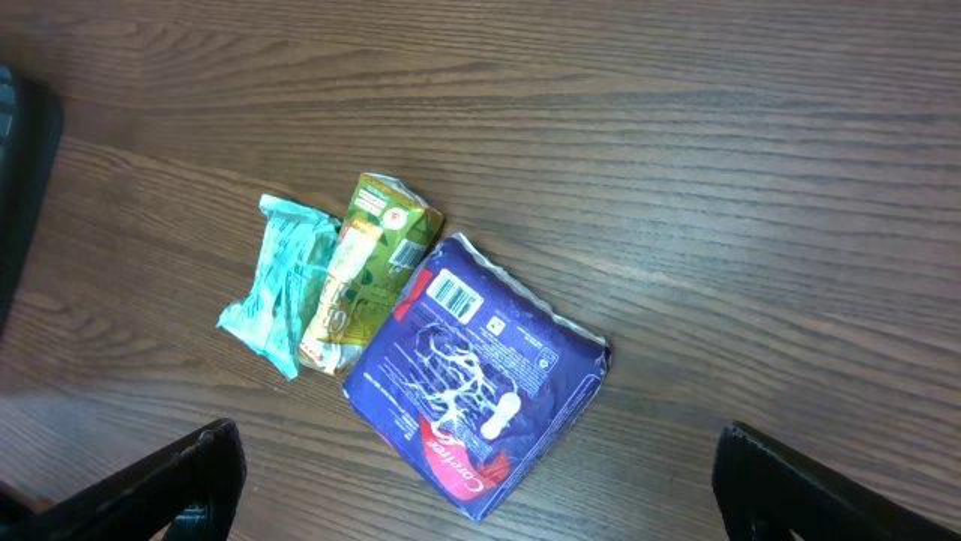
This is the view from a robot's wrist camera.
Would the gripper still be short of the barcode located at (448, 290) after advancing 10 cm in the direction it points? Return a boolean. true
How far should the end effector advance along its axis to be level with the purple packet? 15.7 cm
My fingers vs the barcode located at (448, 290): how far apart, left to right? left 1.8 cm
